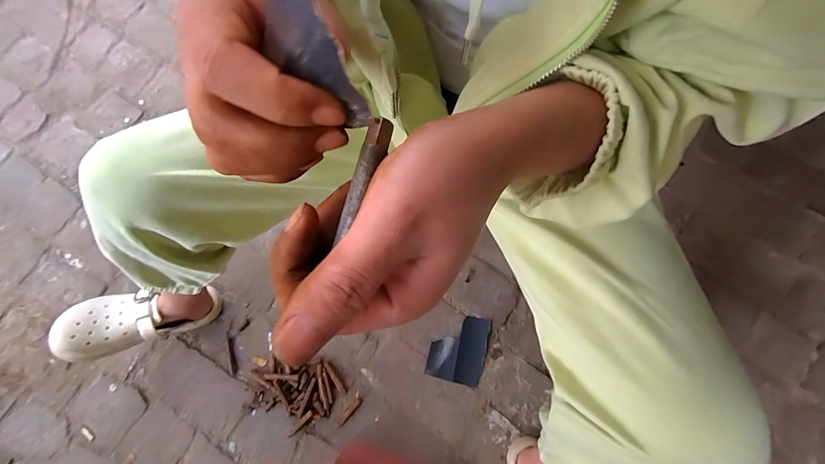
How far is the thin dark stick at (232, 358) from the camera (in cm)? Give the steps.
Endpoints: (230, 336), (235, 375)
Physical size ≈ 8.3 cm
Size in pixels = √((235 − 230)² + (375 − 336)²) = 39 px
Focal length ≈ 350 px
Depth = focal length × physical size ÷ size in pixels = 350 × 8.3 ÷ 39 = 74.5 cm
